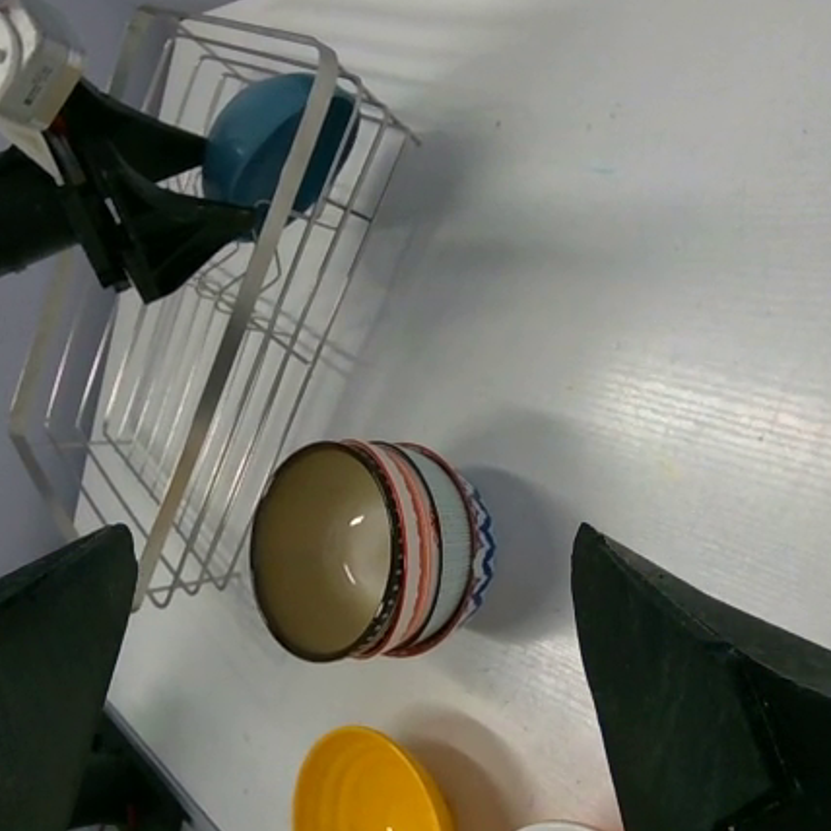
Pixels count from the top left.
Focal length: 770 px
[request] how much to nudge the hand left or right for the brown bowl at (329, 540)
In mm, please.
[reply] Left: 23 mm
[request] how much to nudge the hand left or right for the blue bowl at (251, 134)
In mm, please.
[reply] Left: 70 mm
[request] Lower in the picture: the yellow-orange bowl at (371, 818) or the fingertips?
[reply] The yellow-orange bowl at (371, 818)
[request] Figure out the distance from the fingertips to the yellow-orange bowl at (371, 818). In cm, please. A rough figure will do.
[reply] Roughly 37 cm
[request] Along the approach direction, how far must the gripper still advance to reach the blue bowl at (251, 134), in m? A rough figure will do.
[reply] Roughly 0.34 m
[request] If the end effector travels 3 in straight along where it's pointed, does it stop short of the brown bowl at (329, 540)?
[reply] Yes
